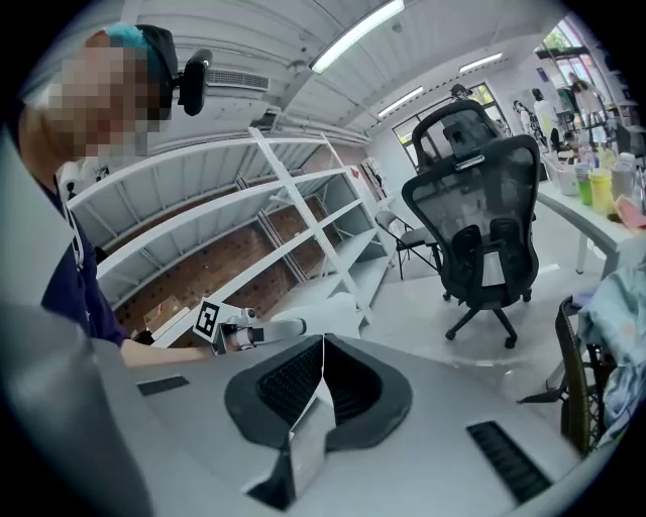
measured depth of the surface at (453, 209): 17.5 inches
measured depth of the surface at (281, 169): 40.4 inches
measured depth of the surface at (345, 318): 9.6 inches
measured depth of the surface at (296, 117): 66.2 inches
